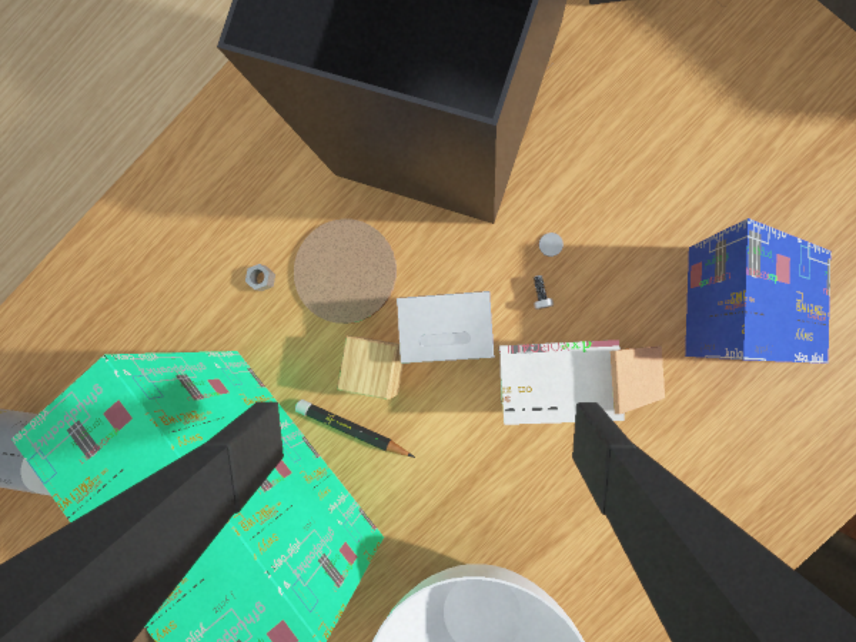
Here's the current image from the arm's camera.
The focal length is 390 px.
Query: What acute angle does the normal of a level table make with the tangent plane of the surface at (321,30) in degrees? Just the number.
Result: 0
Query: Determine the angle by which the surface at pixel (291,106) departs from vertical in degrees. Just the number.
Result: 0
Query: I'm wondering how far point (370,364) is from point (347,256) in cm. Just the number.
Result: 9.8
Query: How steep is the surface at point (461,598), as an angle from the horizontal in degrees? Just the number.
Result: 0
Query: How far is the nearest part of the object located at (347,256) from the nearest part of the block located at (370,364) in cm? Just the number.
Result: 1.3
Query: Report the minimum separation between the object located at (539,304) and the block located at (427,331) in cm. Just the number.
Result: 3.4
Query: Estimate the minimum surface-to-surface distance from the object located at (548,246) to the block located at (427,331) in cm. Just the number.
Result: 5.6
